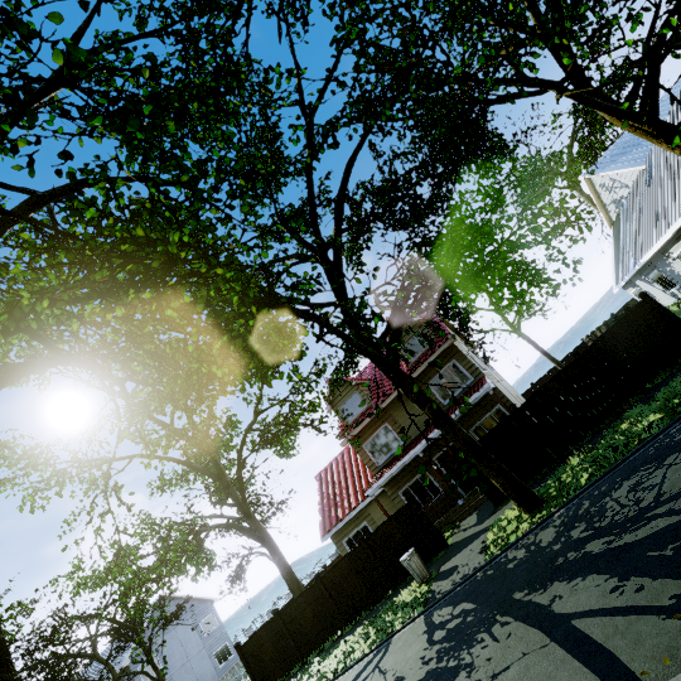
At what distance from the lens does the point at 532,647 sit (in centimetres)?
603

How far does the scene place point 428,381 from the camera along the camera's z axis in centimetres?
2139

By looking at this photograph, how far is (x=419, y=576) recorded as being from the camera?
13.7 meters

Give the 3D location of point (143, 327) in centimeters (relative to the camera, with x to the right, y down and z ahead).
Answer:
(-602, -43, 1216)

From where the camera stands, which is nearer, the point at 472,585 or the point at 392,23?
the point at 392,23

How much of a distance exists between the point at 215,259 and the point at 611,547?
8420mm

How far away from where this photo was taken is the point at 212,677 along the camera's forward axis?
3938cm

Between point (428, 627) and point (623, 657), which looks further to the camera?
point (428, 627)

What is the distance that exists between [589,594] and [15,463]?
24040 mm

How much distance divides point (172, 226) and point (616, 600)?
8.63m

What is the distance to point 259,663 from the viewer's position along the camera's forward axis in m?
19.0

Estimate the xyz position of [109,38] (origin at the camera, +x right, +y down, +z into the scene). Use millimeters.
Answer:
(-2742, -3580, 4511)

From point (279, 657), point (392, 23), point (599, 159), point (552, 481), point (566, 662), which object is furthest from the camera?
point (599, 159)

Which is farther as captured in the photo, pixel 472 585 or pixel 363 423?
pixel 363 423

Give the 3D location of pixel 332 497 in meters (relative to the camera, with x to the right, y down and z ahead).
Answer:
(-0.53, 9.48, 25.22)

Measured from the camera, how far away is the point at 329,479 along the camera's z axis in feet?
87.1

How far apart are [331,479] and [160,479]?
38.4 ft

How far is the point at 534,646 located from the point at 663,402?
7.81 m

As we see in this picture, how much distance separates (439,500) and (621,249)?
20.0 m

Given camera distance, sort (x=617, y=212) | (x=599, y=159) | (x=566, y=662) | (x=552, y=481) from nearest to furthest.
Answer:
(x=566, y=662)
(x=552, y=481)
(x=599, y=159)
(x=617, y=212)

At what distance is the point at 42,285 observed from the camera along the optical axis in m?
12.0

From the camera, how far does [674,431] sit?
897 cm

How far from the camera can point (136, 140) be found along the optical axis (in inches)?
226
